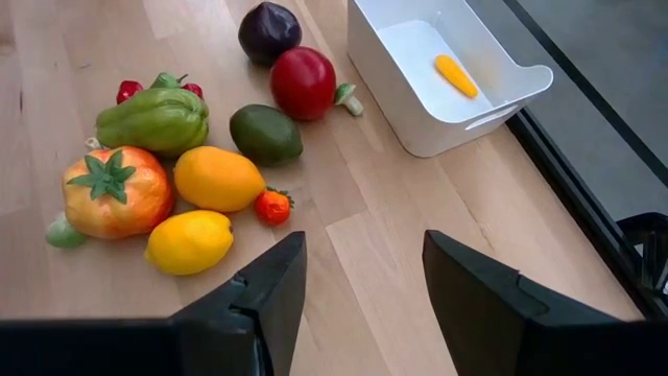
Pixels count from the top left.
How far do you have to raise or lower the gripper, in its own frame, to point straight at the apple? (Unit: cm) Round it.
up by 4

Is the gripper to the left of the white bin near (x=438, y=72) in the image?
Yes

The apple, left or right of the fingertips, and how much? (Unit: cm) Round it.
left by 4

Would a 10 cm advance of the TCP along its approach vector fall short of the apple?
Yes

